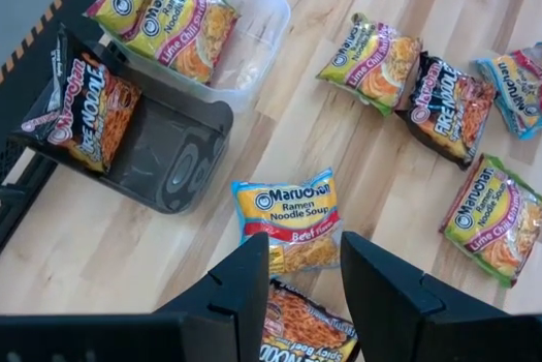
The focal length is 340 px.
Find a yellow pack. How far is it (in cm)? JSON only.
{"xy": [289, 211], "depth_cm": 38.7}
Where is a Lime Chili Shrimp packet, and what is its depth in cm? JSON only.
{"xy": [499, 213], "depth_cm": 41.5}
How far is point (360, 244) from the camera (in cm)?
9.4
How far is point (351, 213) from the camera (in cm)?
43.8
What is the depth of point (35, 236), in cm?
39.9
